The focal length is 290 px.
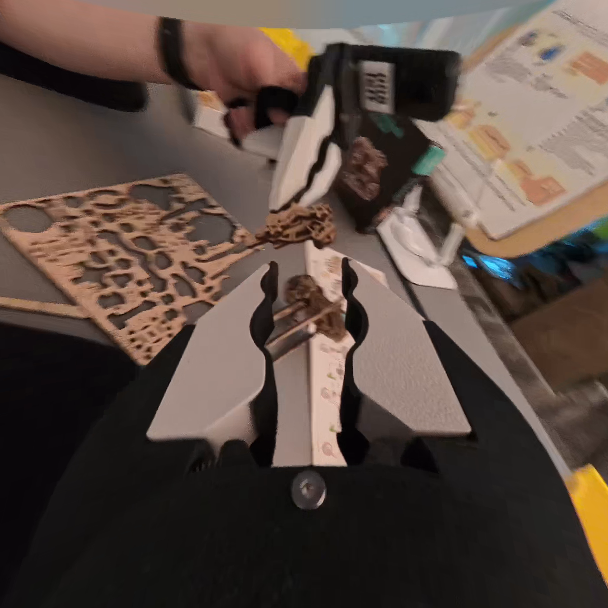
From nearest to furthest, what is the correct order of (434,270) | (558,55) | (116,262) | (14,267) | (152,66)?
(14,267)
(116,262)
(152,66)
(558,55)
(434,270)

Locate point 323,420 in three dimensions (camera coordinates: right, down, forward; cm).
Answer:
(1.9, 10.3, 26.6)

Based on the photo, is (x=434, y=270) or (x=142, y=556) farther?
(x=434, y=270)

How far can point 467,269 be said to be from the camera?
2735 millimetres

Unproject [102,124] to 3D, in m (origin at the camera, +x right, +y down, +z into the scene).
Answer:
(-0.225, -0.203, 0.322)

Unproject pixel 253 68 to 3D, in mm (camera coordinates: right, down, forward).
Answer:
(-37, -179, 210)

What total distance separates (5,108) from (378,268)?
459mm

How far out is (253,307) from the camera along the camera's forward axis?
0.102m

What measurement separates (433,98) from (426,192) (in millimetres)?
3636

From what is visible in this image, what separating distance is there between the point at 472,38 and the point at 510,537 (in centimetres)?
371.2

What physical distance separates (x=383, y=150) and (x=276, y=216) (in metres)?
0.344

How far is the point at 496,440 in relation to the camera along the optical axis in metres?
0.062

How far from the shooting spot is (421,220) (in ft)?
9.288

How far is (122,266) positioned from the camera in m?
0.248

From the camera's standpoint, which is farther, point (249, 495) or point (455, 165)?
point (455, 165)

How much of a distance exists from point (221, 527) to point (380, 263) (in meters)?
0.458

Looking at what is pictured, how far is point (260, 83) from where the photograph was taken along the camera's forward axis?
0.696 feet

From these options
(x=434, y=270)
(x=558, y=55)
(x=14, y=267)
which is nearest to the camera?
(x=14, y=267)

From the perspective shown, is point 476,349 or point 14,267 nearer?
point 14,267

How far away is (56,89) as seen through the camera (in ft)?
1.021

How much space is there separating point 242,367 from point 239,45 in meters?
0.253

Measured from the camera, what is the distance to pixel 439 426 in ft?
0.212

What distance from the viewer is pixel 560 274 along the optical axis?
4135 millimetres
